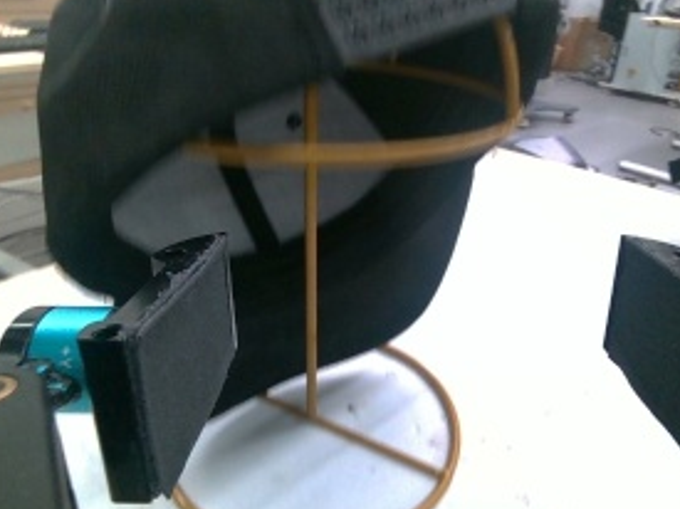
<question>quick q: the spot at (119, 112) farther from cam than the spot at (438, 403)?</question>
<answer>no</answer>
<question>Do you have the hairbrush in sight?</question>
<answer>no</answer>
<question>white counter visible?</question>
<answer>yes</answer>
